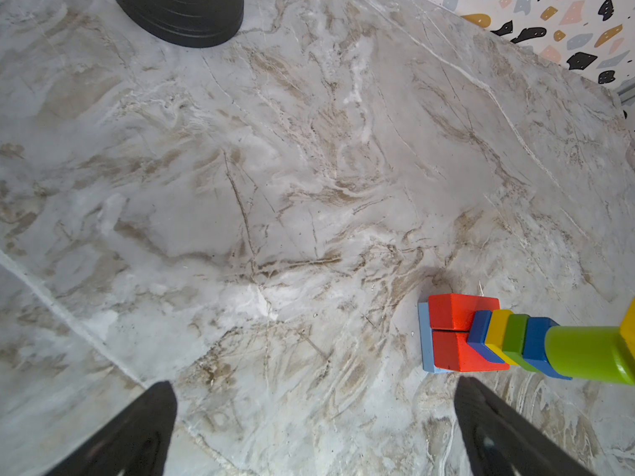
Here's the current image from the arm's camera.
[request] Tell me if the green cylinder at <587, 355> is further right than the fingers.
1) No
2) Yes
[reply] 2)
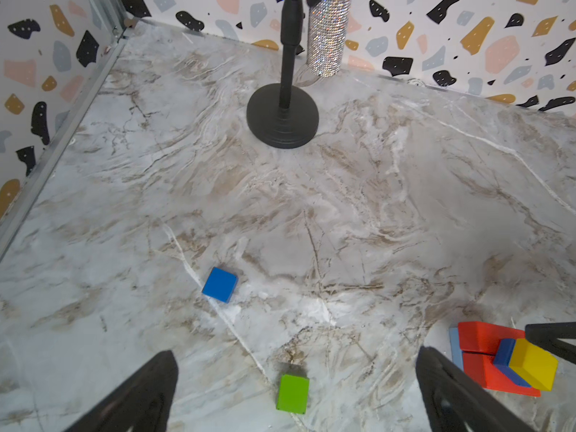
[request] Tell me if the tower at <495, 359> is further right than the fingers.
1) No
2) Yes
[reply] 2)
